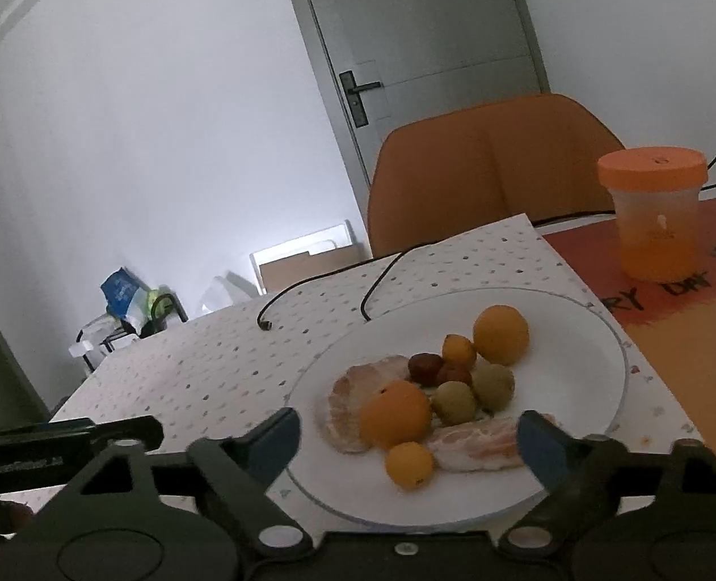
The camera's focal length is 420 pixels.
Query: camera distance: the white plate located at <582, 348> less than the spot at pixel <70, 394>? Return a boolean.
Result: true
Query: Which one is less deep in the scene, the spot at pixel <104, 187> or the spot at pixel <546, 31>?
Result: the spot at pixel <546, 31>
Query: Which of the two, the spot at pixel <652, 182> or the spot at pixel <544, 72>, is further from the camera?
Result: the spot at pixel <544, 72>
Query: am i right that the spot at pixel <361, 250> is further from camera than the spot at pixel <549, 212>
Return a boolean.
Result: true
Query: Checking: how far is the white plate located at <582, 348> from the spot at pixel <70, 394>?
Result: about 3.00 meters
